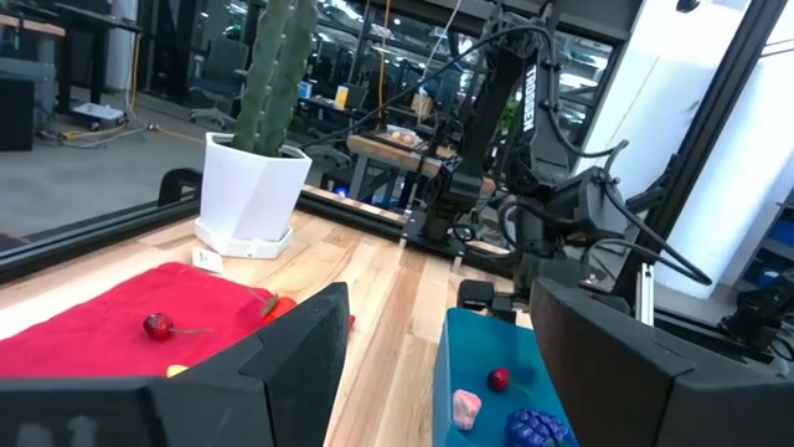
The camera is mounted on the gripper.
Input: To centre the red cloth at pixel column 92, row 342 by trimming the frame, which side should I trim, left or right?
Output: Right.
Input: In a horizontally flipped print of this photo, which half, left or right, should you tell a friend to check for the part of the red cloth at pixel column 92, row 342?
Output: Right.
